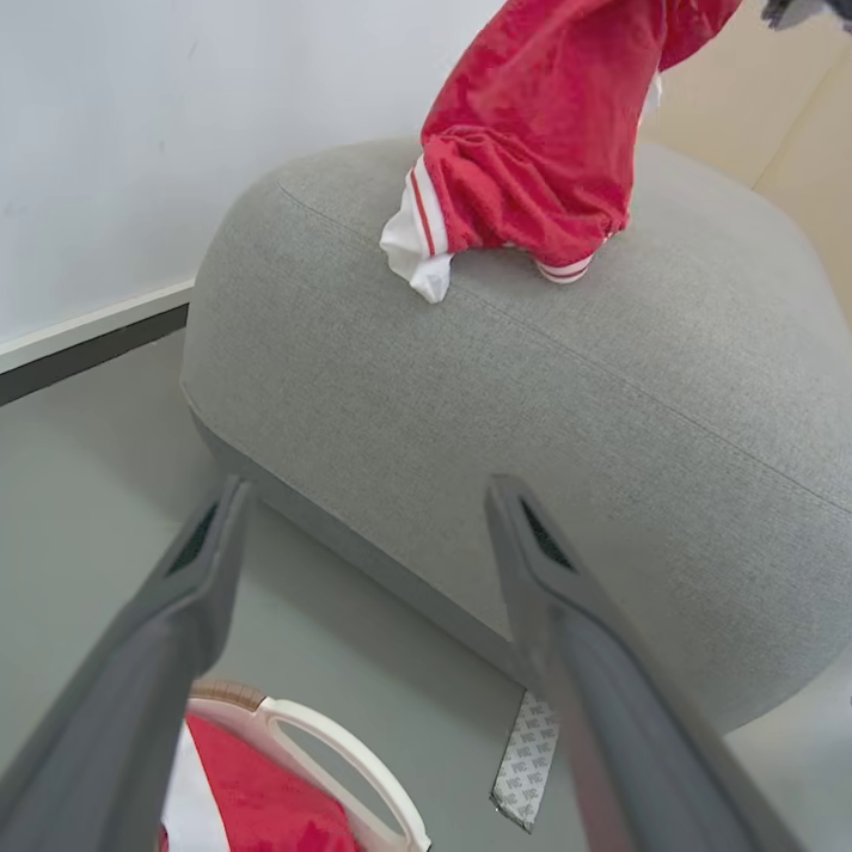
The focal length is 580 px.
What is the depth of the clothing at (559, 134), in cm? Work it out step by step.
True size ≈ 14.2 cm
Edge pixels: (449, 78), (632, 171)
Size in pixels = √((632 - 449)² + (171 - 78)²) = 205 px
Depth = focal length · true size / size in pixels = 580 · 14.2 / 205 = 40.2 cm
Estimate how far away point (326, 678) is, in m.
0.50
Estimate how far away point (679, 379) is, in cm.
36.8
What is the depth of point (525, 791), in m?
0.48
